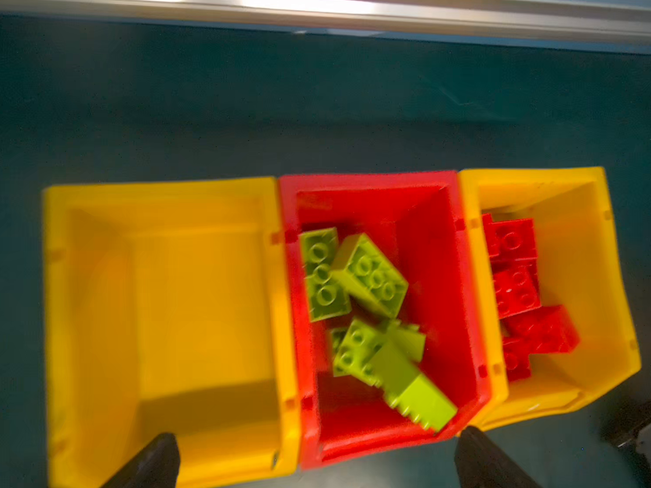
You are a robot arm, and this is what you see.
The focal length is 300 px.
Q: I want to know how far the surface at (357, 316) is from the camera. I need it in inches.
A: 9.4 in
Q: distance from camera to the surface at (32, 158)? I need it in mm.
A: 221 mm
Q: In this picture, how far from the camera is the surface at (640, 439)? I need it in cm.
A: 27.0 cm
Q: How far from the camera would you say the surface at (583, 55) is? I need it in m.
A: 0.350 m
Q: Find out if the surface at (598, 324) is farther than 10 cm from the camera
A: Yep
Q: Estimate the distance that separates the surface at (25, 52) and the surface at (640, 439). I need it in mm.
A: 607 mm
